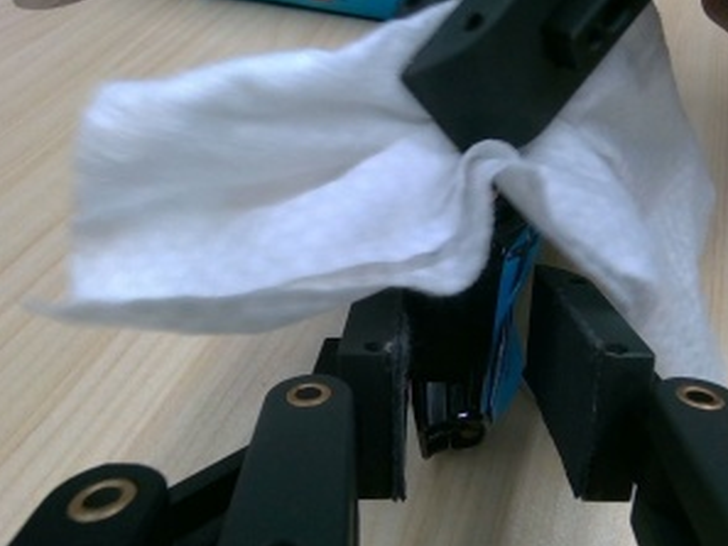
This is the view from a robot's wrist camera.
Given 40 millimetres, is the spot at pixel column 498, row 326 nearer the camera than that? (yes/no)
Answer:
no
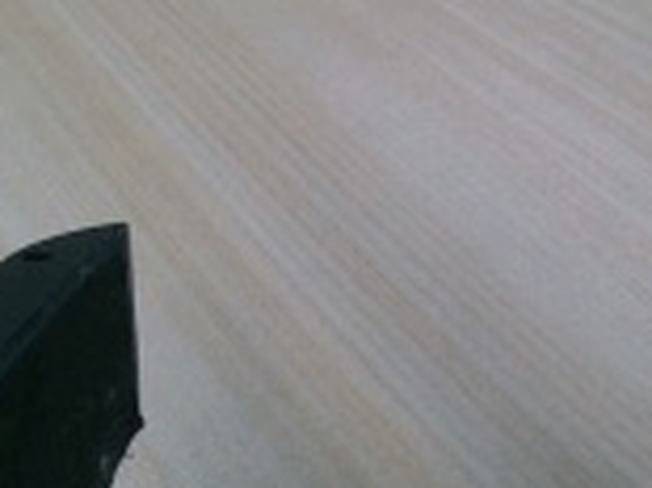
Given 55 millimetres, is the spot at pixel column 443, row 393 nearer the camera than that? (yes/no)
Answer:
no
